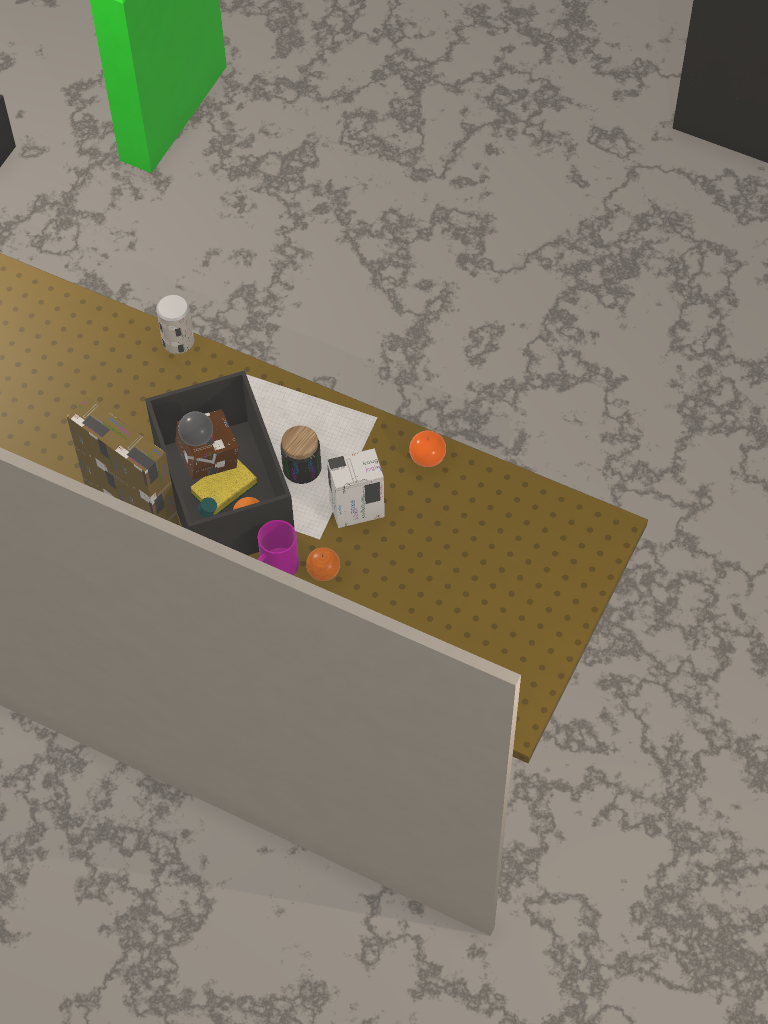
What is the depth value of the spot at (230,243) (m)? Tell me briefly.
Maybe 5.14 metres.
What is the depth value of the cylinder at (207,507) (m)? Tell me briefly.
Maybe 3.98 metres.
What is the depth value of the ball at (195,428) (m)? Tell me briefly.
Maybe 3.94 metres.
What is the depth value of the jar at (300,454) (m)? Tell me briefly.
Maybe 3.99 metres.
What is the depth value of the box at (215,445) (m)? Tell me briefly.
Maybe 3.99 metres.
